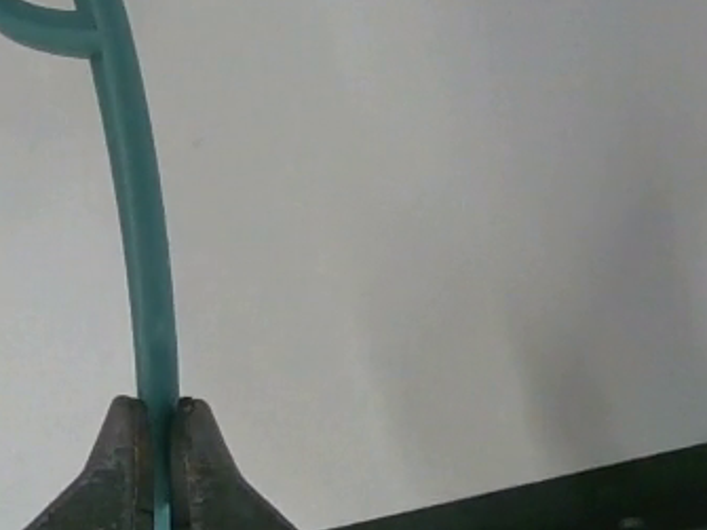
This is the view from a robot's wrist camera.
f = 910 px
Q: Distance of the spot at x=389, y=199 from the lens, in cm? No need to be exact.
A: Depth: 30cm.
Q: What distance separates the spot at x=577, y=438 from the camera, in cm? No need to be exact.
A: Depth: 32cm.
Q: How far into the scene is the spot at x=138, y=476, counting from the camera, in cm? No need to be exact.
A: Estimated at 10cm.
